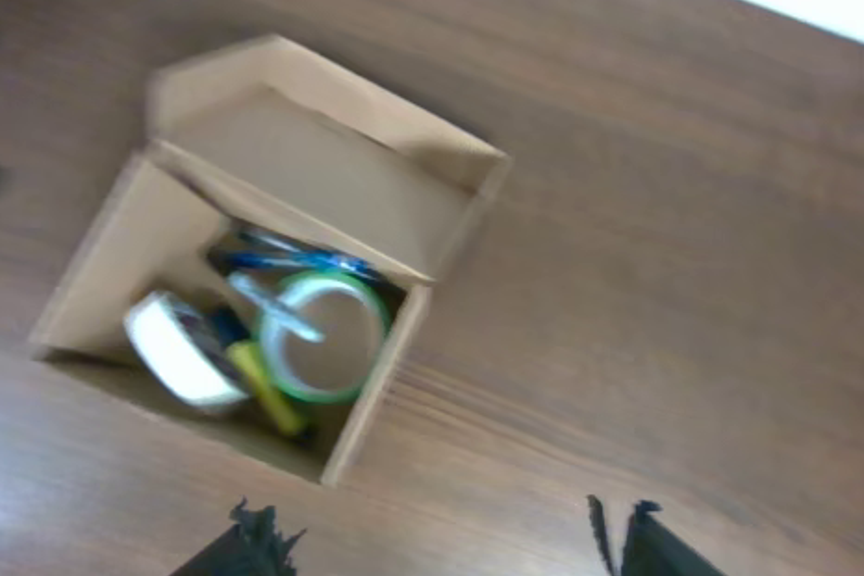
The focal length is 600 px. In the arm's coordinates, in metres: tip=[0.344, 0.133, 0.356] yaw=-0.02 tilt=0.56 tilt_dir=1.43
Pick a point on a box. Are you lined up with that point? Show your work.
Box: pixel (290, 149)
Spot straight below the gripper: (416, 429)
Error right in the picture ≈ -0.092 m
Error up in the picture ≈ 0.194 m
Picture right, in the arm's axes = (cos(yaw), sin(yaw)) = (cos(-0.02), sin(-0.02)) = (1.000, -0.020)
Picture up, in the arm's axes = (-sin(yaw), cos(yaw)) = (0.020, 1.000)
Move = error right × picture right + error up × picture up = -0.092 × (1.000, -0.020) + 0.194 × (0.020, 1.000) = (-0.088, 0.196) m
Goal = tip + move = (0.344, 0.133) + (-0.088, 0.196) = (0.256, 0.329) m
Distance to move = √((-0.088)² + 0.196²) = 0.215 m
Lined up (within 0.02 m)? 0.215 ≥ 0.02, so no
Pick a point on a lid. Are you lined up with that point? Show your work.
Lid: pixel (355, 167)
Spot straight below the gripper: (416, 429)
Error right in the picture ≈ -0.048 m
Error up in the picture ≈ 0.186 m
Picture right, in the arm's axes = (cos(yaw), sin(yaw)) = (cos(-0.02), sin(-0.02)) = (1.000, -0.020)
Picture up, in the arm's axes = (-sin(yaw), cos(yaw)) = (0.020, 1.000)
Move = error right × picture right + error up × picture up = -0.048 × (1.000, -0.020) + 0.186 × (0.020, 1.000) = (-0.044, 0.187) m
Goal = tip + move = (0.344, 0.133) + (-0.044, 0.187) = (0.300, 0.320) m
Distance to move = √((-0.044)² + 0.187²) = 0.192 m
Lined up (within 0.02 m)? 0.192 ≥ 0.02, so no
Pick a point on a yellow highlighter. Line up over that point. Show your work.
Yellow highlighter: pixel (243, 354)
Spot straight below the gripper: (416, 429)
Error right in the picture ≈ -0.125 m
Error up in the picture ≈ 0.053 m
Picture right, in the arm's axes = (cos(yaw), sin(yaw)) = (cos(-0.02), sin(-0.02)) = (1.000, -0.020)
Picture up, in the arm's axes = (-sin(yaw), cos(yaw)) = (0.020, 1.000)
Move = error right × picture right + error up × picture up = -0.125 × (1.000, -0.020) + 0.053 × (0.020, 1.000) = (-0.124, 0.056) m
Goal = tip + move = (0.344, 0.133) + (-0.124, 0.056) = (0.220, 0.189) m
Distance to move = √((-0.124)² + 0.056²) = 0.136 m
Lined up before moving (within 0.02 m)? 0.136 ≥ 0.02, so no
